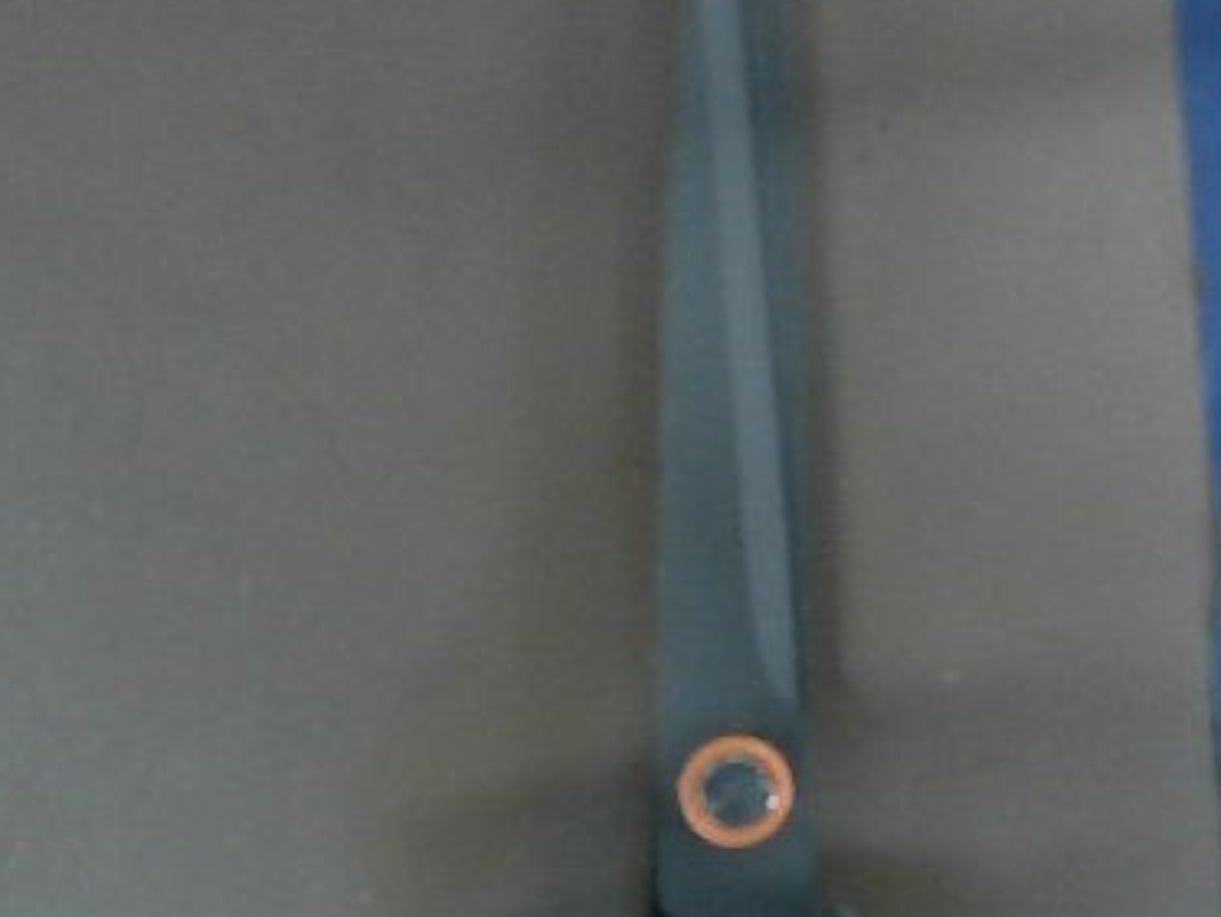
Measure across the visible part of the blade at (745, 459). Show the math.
True span ≈ 1.3 cm
Opposite edges: (663, 462), (798, 458)
Span in the image = √((798 - 663)² + (462 - 458)²) = 135 px
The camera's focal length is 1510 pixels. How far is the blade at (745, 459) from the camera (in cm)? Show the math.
Distance = focal length × true span / span in the image = 1510 × 1.3 / 135 = 14.5 cm
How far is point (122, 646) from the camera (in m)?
0.15
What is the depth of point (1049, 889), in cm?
15.4
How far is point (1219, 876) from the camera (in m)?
0.15
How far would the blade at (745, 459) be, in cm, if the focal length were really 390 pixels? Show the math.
Distance = focal length × true span / span in the image = 390 × 1.3 / 135 = 3.8 cm
